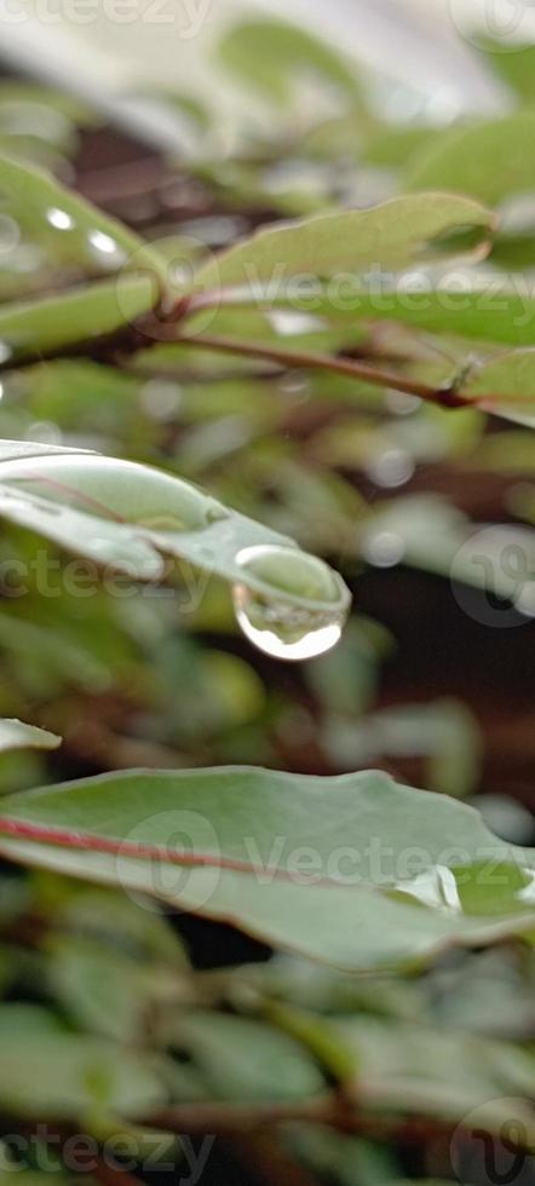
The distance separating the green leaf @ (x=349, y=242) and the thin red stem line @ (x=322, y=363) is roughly 8 mm.
